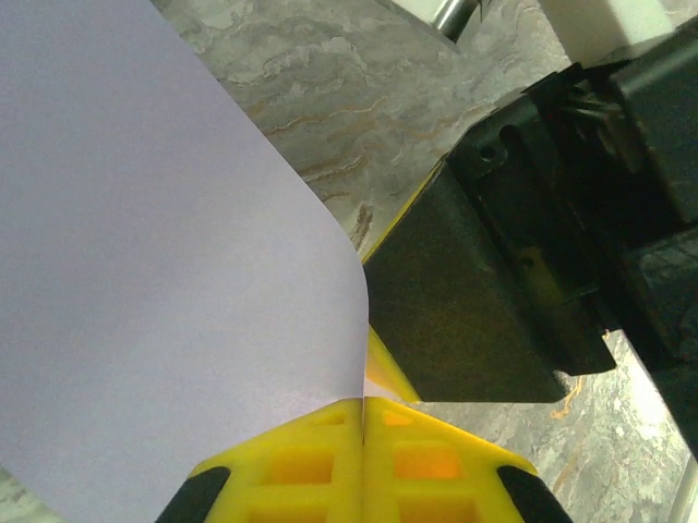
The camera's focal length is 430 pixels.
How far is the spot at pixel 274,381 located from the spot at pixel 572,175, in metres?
0.099 metres
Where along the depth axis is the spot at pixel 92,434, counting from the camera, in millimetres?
110 millimetres
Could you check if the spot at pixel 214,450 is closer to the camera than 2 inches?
Nope
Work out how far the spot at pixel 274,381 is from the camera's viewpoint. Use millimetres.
132 millimetres
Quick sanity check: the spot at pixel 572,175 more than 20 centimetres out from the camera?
Nope
